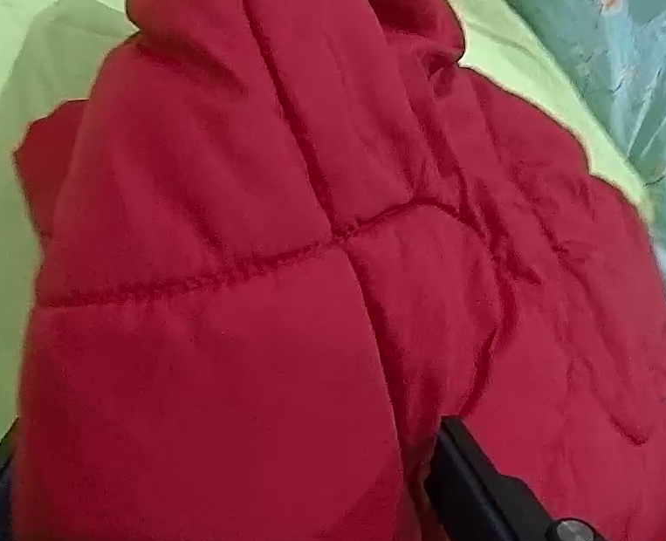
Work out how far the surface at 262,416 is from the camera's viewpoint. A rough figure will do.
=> 97 mm
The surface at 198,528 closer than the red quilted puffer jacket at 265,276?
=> yes
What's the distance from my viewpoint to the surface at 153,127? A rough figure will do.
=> 106 mm
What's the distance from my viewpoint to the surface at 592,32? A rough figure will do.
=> 654 mm
